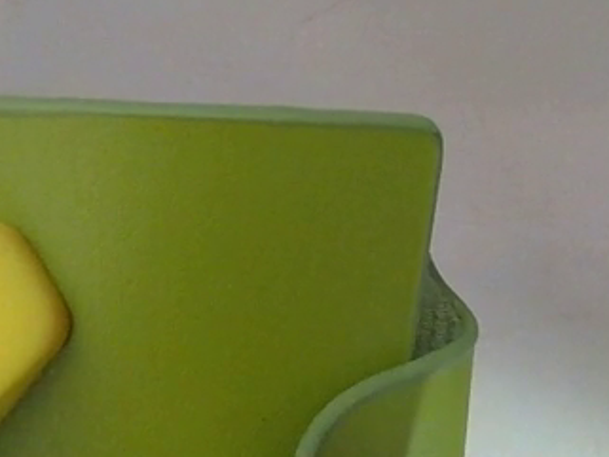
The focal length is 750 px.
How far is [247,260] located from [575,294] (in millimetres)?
201

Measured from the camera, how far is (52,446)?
0.085 metres

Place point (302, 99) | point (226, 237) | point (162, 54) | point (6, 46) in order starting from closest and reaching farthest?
point (226, 237) → point (302, 99) → point (162, 54) → point (6, 46)

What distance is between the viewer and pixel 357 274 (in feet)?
0.267

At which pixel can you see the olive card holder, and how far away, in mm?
[171, 289], 82 mm

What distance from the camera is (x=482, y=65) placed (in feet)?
0.929

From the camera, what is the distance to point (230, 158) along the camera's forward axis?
79 millimetres

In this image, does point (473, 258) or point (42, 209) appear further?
point (473, 258)

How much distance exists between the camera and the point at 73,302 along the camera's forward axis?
0.273 feet

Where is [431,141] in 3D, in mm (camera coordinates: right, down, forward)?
(14, -9, 80)

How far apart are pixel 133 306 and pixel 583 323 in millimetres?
206

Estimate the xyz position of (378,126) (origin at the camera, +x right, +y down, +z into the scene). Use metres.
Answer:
(0.008, -0.011, 0.079)

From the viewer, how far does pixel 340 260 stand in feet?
0.265

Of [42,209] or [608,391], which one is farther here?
[608,391]

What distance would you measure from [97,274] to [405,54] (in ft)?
0.793

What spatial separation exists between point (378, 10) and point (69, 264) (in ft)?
0.836

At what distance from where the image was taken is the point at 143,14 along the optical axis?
391 millimetres

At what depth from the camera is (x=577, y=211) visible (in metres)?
0.257
